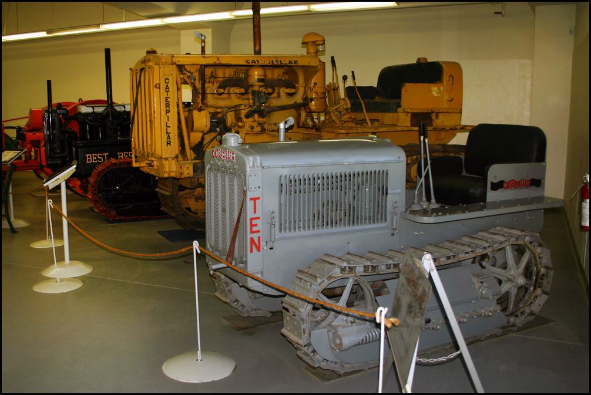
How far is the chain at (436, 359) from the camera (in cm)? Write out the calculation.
Edges: (415, 362), (459, 355)
True size ~ 29.8 cm
Size in pixels = sqrt((459 - 415)**2 + (362 - 355)**2) = 45 px
Focal length ~ 580 px
Distance = focal length * true size / size in pixels = 580 * 29.8 / 45 = 384.1 cm
